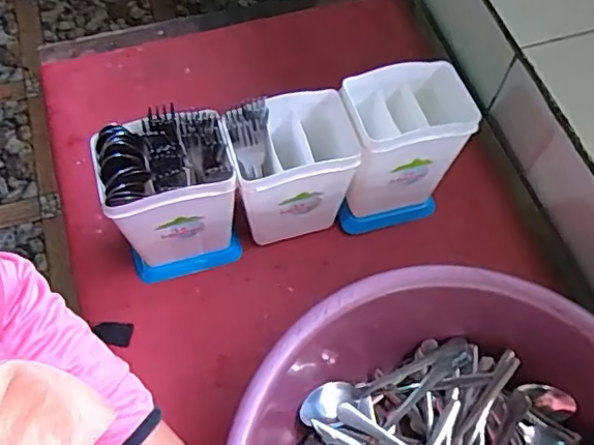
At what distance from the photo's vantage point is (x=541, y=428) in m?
0.56

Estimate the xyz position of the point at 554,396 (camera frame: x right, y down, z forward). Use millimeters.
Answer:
(243, 165, 547)

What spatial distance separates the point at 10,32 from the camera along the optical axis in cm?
169.0

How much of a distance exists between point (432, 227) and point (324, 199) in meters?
0.17

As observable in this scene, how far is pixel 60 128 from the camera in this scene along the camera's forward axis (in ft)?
2.42

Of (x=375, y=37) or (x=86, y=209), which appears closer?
(x=86, y=209)

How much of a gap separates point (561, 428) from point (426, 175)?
0.28 m

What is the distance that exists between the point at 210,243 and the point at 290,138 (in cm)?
14.3

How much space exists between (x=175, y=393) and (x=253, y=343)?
9.4 centimetres

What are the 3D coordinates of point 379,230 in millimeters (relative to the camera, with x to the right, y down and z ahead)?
(98, 9, 687)

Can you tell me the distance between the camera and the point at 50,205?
1.45m

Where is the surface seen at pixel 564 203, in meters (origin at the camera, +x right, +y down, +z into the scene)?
(0.314, -0.022, 0.678)

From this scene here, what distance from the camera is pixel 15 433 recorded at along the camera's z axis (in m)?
0.24

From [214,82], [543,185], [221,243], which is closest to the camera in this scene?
[221,243]

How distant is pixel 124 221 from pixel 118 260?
0.455 feet

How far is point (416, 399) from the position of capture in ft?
1.89

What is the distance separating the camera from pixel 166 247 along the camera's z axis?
24.00 inches

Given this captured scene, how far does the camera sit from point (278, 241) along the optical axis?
674 millimetres

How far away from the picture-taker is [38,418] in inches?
9.74

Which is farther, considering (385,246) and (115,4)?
(115,4)

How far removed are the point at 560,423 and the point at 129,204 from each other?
0.45m

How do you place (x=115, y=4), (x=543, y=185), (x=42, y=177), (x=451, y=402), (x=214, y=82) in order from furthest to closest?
(x=115, y=4), (x=42, y=177), (x=214, y=82), (x=543, y=185), (x=451, y=402)

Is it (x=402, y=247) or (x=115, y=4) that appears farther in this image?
(x=115, y=4)
